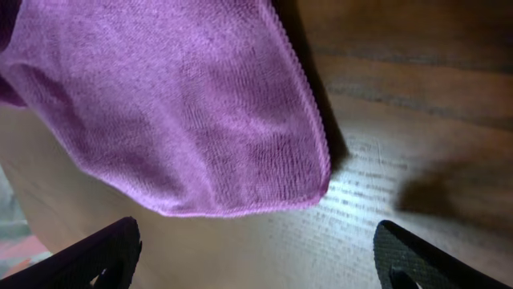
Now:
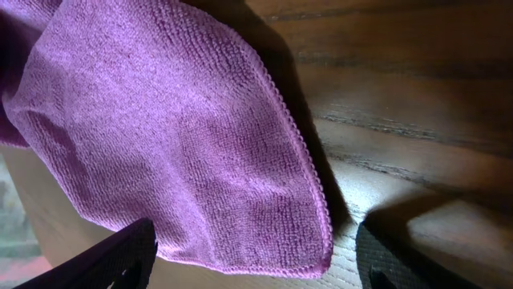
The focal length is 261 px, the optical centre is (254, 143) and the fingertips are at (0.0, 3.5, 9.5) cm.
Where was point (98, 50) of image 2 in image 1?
out of view
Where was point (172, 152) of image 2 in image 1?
[172, 102]
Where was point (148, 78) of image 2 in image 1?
[150, 23]
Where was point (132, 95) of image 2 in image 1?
[132, 44]
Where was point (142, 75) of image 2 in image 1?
[143, 20]
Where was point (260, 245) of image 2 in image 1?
[260, 183]
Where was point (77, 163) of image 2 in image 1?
[74, 117]
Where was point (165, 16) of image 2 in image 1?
out of view
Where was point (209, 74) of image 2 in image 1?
[214, 9]
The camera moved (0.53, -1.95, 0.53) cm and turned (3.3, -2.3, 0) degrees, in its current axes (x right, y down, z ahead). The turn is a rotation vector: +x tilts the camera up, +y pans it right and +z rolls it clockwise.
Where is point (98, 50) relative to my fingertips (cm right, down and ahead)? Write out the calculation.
In image 1: out of view, so can't triangulate
Depth by eye ≈ 12.8 cm
Right of the camera = (x - centre x) × depth / focal length = (98 - 254) × 12.8 / 261 = -7.7 cm
Down from the camera = (y - centre y) × depth / focal length = (50 - 143) × 12.8 / 261 = -4.6 cm
Offset = (right, down, depth) - fingertips = (-7.7, -4.6, 12.8) - (0.0, 3.5, 9.5) = (-7.7, -8.1, 3.3) cm
Between the fingers? no
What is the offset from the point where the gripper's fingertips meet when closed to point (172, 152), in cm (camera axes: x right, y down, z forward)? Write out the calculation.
In image 1: (172, 102)
Lens distortion: small
Without the rotation = (172, 102) rotated by (-3.3, 2.3, 0) degrees = (184, 118)
Parallax in y = 118 - 152 = -34 px
Pixels from centre = 118 - 143 = -25 px
Depth = (focal length × move down - pixels from centre × move ahead) / parallax = (261 × (-1.95) - (-25) × 0.53) / (-34) = (-508.95 - (-13.25)) / (-34) = -495.7 / (-34) = 14.6 cm
Right of the camera = (x - centre x) × depth / focal length = (172 - 254) × 14.6 / 261 = -4.6 cm
Down from the camera = (y - centre y) × depth / focal length = (152 - 143) × 14.6 / 261 = 0.5 cm
Offset = (right, down, depth) - fingertips = (-4.6, 0.5, 14.6) - (0.0, 3.5, 9.5) = (-4.6, -3.0, 5.1) cm
Between the fingers? no
